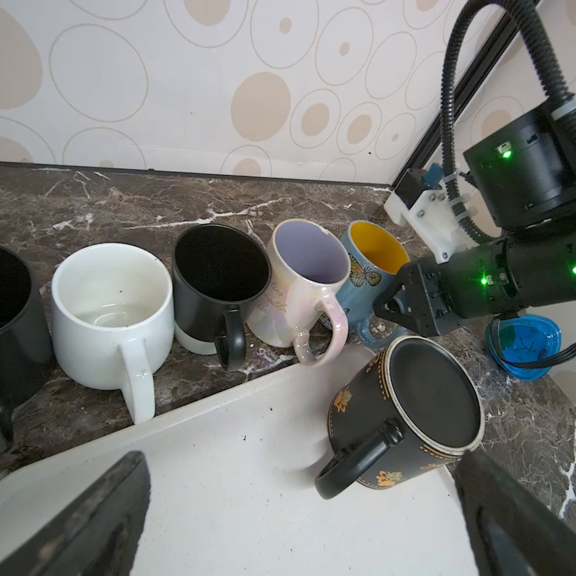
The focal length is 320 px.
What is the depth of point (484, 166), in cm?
21.9
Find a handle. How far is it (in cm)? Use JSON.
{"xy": [353, 461], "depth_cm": 25.1}
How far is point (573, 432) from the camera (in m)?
0.501
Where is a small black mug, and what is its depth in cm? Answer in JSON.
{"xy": [221, 267], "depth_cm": 34.1}
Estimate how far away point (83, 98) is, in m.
0.405
